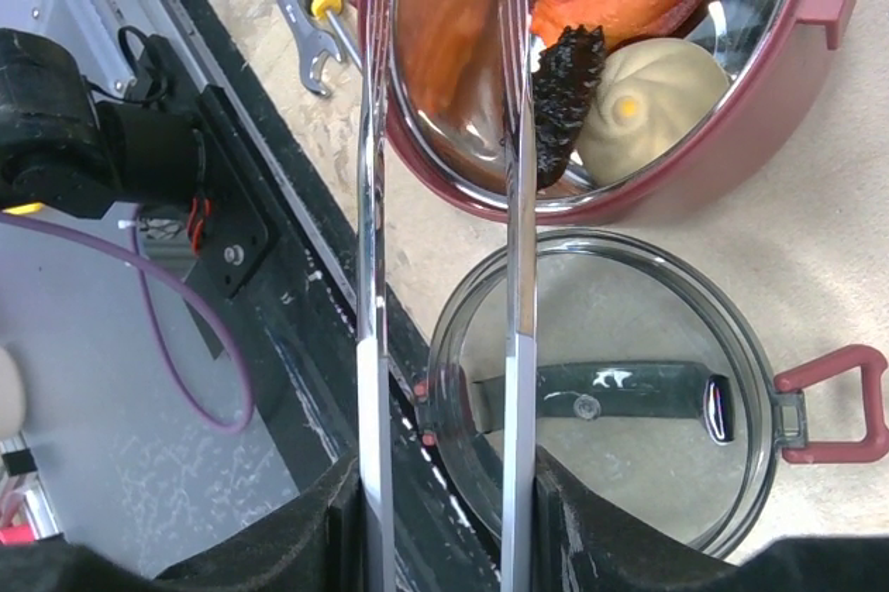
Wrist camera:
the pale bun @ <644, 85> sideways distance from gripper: right 69 millimeters
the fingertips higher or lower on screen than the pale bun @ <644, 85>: lower
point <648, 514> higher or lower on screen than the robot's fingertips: lower
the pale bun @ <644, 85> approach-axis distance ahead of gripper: 132 millimeters
